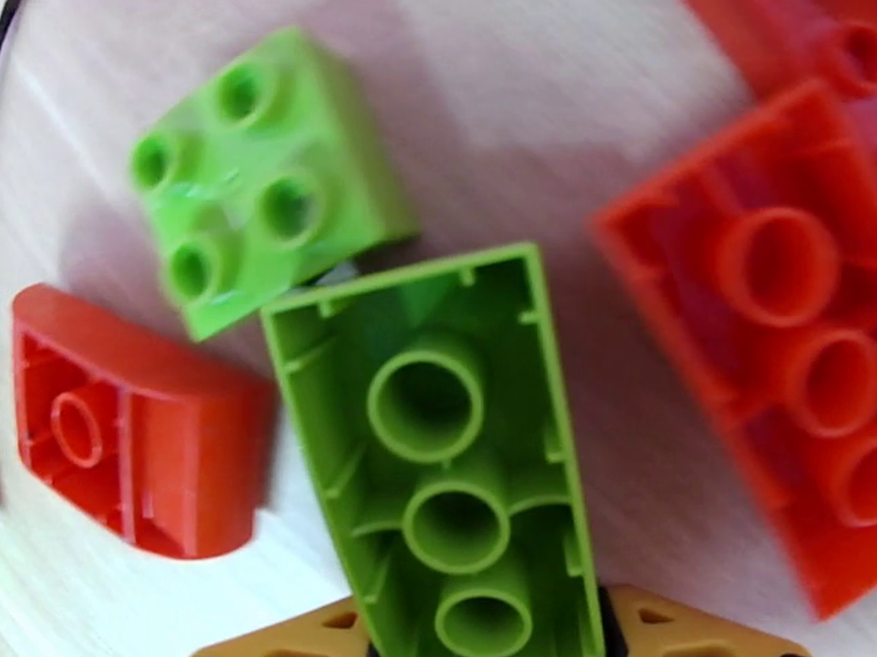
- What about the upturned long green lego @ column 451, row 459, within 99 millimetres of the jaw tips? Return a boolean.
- True
